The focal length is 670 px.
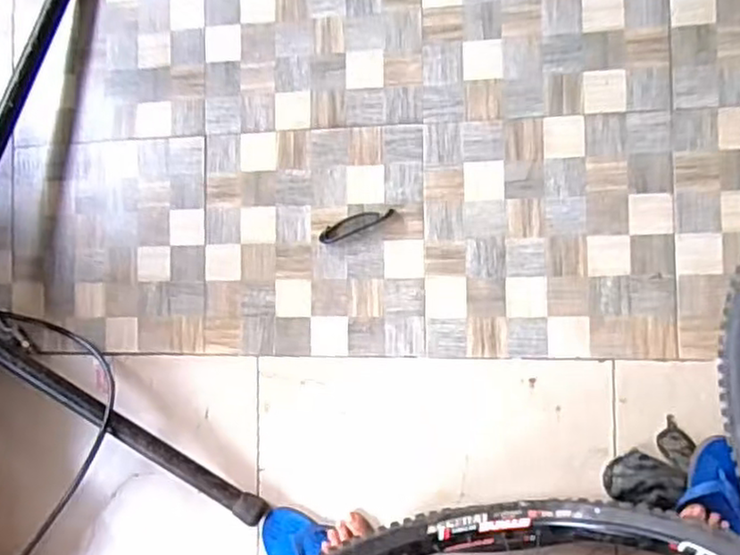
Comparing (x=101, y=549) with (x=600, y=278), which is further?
(x=101, y=549)

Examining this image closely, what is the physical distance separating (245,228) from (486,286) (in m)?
0.437

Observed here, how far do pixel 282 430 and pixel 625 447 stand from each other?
1.869ft

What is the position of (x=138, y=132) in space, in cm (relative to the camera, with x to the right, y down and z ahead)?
(-42.2, -26.5, 122.5)

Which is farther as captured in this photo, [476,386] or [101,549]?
[101,549]

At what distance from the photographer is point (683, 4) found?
3.535 feet

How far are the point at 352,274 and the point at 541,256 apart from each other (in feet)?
1.046

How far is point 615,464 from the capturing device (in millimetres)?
1071

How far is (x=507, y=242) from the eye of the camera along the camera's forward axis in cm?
111.9

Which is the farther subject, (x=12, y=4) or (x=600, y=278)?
(x=12, y=4)

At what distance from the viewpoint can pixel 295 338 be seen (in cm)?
117.2

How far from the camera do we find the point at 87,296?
1.252 meters

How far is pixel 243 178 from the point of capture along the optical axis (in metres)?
1.202

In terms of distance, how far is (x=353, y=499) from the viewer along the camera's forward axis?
3.760 feet

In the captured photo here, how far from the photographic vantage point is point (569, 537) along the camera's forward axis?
1.016m

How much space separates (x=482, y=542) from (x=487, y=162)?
61.3 centimetres

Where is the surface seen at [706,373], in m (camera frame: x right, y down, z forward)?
(0.523, 0.149, 1.044)

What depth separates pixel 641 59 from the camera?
3.565 feet

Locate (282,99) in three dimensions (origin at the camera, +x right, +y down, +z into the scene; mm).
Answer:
(-156, -317, 1194)

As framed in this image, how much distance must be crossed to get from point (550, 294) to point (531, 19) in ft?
1.504

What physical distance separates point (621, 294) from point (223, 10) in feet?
2.801
